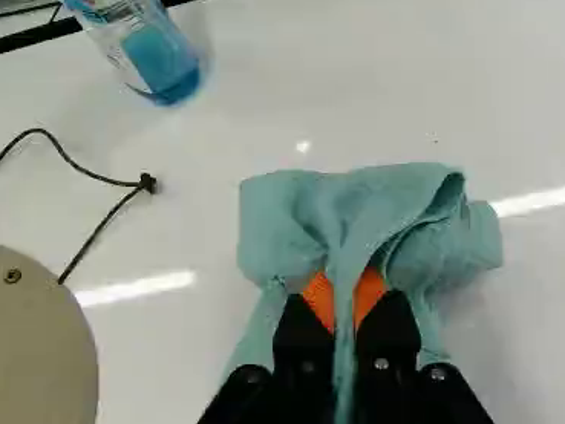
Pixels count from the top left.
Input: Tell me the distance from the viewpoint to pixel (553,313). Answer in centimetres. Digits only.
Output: 21
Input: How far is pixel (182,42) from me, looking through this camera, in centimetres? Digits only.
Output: 37
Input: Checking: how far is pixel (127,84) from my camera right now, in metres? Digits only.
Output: 0.43
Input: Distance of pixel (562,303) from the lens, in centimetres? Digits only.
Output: 21
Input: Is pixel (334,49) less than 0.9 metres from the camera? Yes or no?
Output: yes
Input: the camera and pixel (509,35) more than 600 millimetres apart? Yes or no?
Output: no
